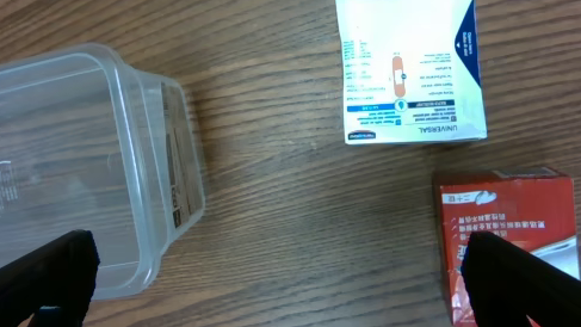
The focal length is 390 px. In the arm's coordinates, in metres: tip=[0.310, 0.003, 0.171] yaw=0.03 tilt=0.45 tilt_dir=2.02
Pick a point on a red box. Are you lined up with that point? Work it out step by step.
Red box: at (514, 203)
Spot straight below the gripper: (325, 155)
Gap right in the image ≈ 0.110 m
Gap up in the image ≈ -0.020 m
Image right, in the arm's axes = (cos(yaw), sin(yaw)) = (cos(0.03), sin(0.03)) = (1.000, 0.030)
Image up, in the arm's axes = (-sin(yaw), cos(yaw)) = (-0.030, 1.000)
Move = gap right * image right + gap up * image up = 0.110 * (1.000, 0.030) + (-0.020) * (-0.030, 1.000) = (0.111, -0.017) m
Target = tip + move = (0.310, 0.003) + (0.111, -0.017) = (0.421, -0.014) m
Length of the move = sqrt(0.111^2 + (-0.017)^2) = 0.112 m
Lined up (within 0.02 m)? 0.112 >= 0.02, so no
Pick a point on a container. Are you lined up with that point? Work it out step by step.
Container: at (56, 133)
Spot straight below the gripper: (325, 155)
Gap right in the image ≈ -0.225 m
Gap up in the image ≈ 0.011 m
Image right, in the arm's axes = (cos(yaw), sin(yaw)) = (cos(0.03), sin(0.03)) = (1.000, 0.030)
Image up, in the arm's axes = (-sin(yaw), cos(yaw)) = (-0.030, 1.000)
Move = gap right * image right + gap up * image up = -0.225 * (1.000, 0.030) + 0.011 * (-0.030, 1.000) = (-0.225, 0.004) m
Target = tip + move = (0.310, 0.003) + (-0.225, 0.004) = (0.085, 0.007) m
Length of the move = sqrt((-0.225)^2 + 0.004^2) = 0.225 m
Lined up (within 0.02 m)? 0.225 >= 0.02, so no
